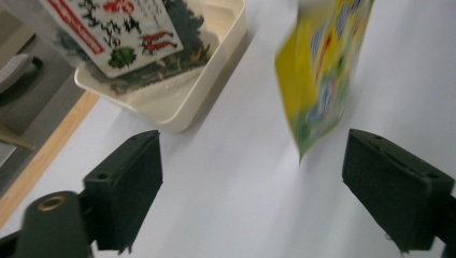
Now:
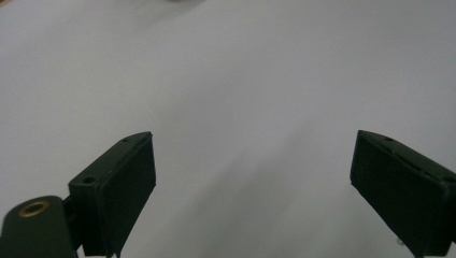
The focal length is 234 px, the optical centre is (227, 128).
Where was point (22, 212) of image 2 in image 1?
on the gripper
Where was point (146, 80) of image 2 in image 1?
[187, 202]
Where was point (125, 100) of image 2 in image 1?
[179, 222]
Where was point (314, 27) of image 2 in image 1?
[278, 133]
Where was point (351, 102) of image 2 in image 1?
[315, 187]
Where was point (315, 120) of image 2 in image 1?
[298, 205]
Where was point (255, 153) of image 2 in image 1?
[272, 237]
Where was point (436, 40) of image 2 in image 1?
[351, 127]
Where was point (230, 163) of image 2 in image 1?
[260, 248]
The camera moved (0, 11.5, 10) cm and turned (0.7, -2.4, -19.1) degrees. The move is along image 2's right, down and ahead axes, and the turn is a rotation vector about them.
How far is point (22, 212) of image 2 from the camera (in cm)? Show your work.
In image 1: it moves with the camera, so can't triangulate
Depth ≈ 6.0 cm
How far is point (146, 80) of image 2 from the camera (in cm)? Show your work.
In image 1: (187, 202)
Lens distortion: small
Without the rotation = (187, 202) rotated by (-0.7, 2.4, 19.1) degrees = (174, 189)
Parallax in y = 189 - 80 = 109 px
Pixels from centre = 189 - 128 = 61 px
Depth = (focal length · move down - pixels from centre · move ahead) / parallax = (234 · 11.5 - 61 · 10) / 109 = (2691 - 610) / 109 = 2081 / 109 = 19.1 cm
